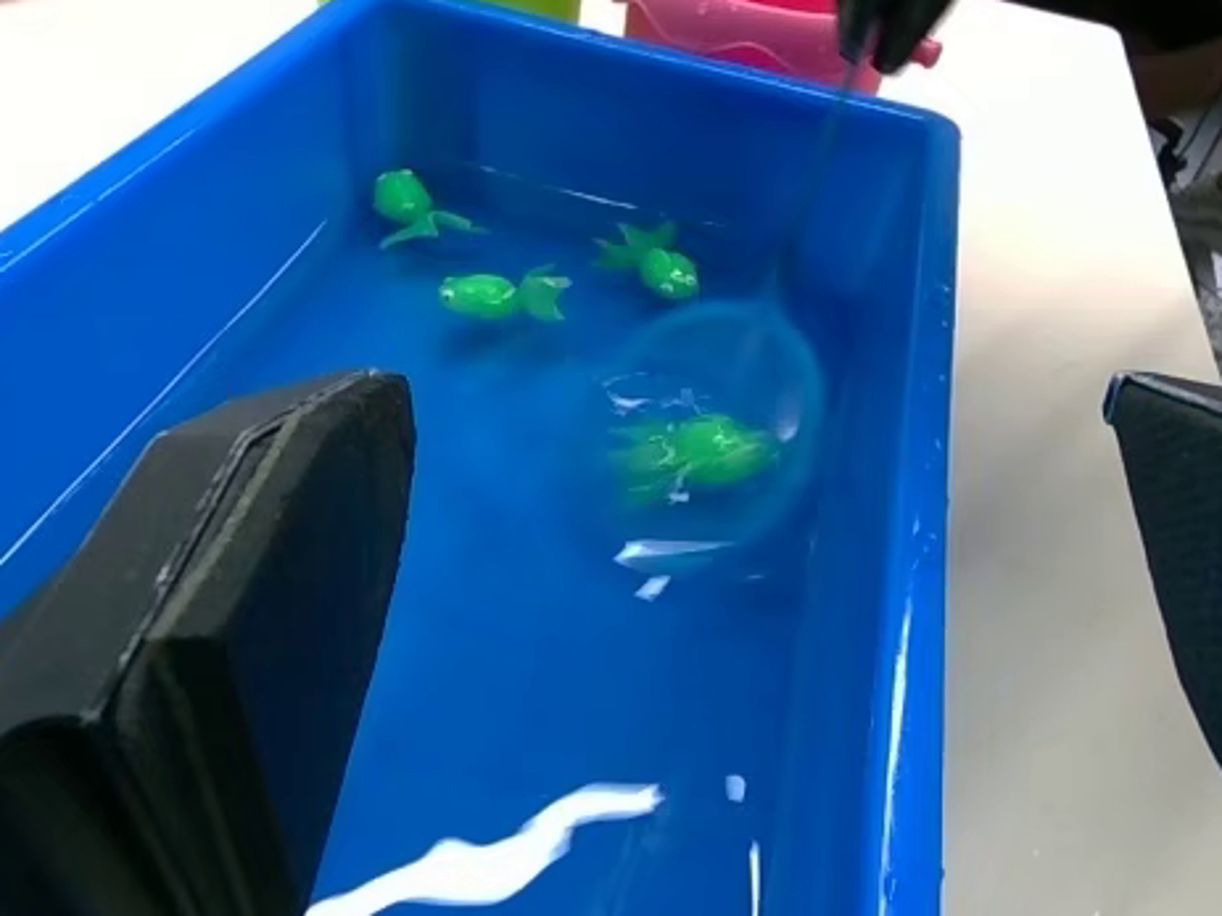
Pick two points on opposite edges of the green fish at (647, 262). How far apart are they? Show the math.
Physical size ≈ 2.8 cm
Endpoints: (604, 265), (691, 260)
Size in the image = √((691 - 604)² + (265 - 260)²) = 87 px
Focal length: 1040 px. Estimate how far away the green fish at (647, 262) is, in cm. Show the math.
Depth = focal length · physical size / size in the image = 1040 · 2.8 / 87 = 33.5 cm
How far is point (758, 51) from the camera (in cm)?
31.9
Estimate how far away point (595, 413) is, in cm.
27.0
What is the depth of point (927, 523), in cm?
17.8
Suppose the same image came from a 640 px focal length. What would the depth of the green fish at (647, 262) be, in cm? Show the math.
Depth = focal length · physical size / size in the image = 640 · 2.8 / 87 = 20.6 cm
